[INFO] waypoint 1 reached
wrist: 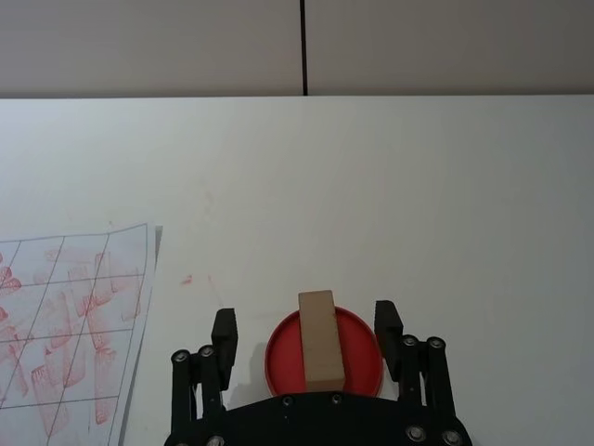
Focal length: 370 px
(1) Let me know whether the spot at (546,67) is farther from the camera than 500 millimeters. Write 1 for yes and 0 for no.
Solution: 0
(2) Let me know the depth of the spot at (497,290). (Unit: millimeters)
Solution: 243 millimeters
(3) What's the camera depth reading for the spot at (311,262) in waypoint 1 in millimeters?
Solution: 259 millimeters
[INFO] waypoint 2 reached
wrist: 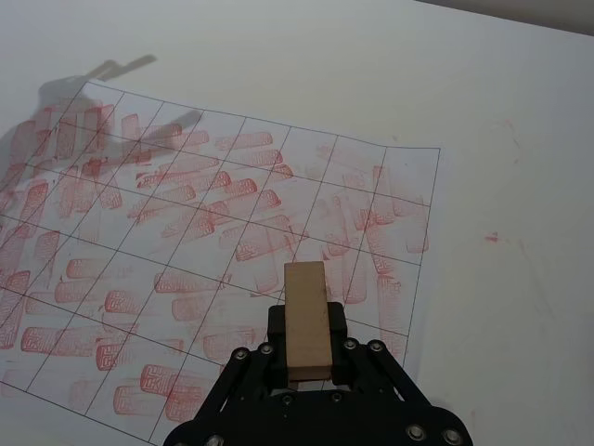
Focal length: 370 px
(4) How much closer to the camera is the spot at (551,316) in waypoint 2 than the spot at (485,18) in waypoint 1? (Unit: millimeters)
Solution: 117 millimeters
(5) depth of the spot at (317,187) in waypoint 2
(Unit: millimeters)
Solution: 220 millimeters
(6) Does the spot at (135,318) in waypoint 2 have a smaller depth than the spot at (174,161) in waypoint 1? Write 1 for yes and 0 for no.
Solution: 1
